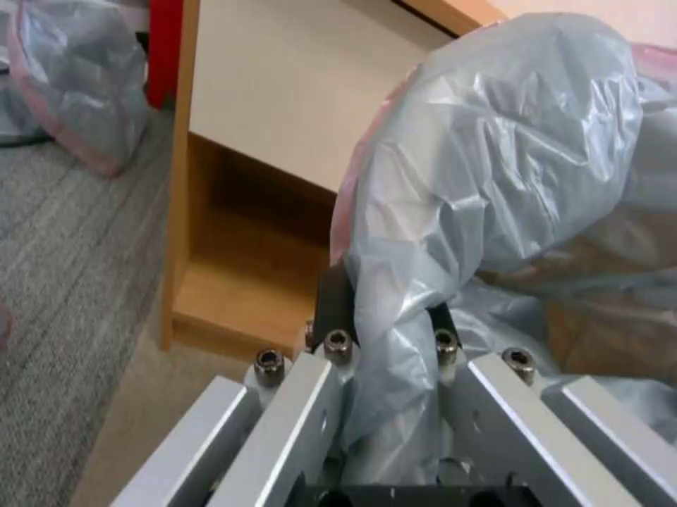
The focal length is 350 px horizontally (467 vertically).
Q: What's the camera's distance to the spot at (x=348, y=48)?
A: Its depth is about 29.4 cm.
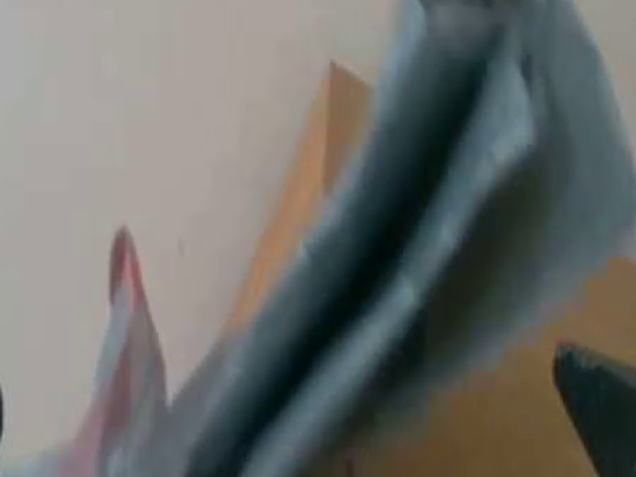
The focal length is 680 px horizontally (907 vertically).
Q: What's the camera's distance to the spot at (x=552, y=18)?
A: Its depth is about 15.4 cm.
